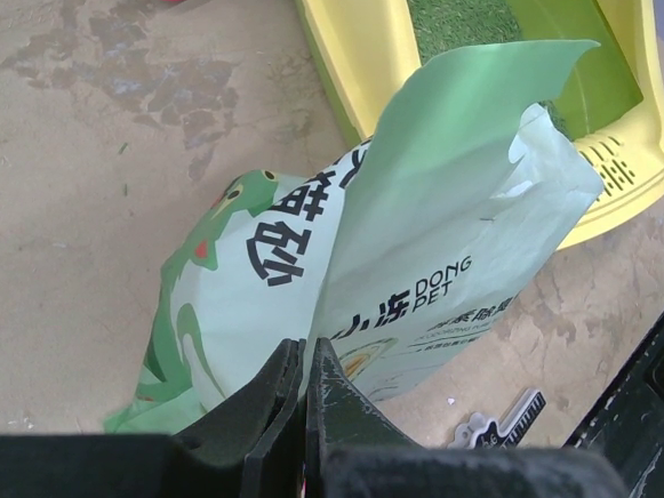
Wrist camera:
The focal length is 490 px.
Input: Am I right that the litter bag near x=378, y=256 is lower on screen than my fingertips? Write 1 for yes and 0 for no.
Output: 0
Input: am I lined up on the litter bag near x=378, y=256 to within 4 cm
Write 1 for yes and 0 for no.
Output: 1
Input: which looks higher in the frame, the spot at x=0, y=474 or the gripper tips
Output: the gripper tips
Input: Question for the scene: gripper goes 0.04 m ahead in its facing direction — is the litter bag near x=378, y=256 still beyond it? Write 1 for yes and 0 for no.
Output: 0
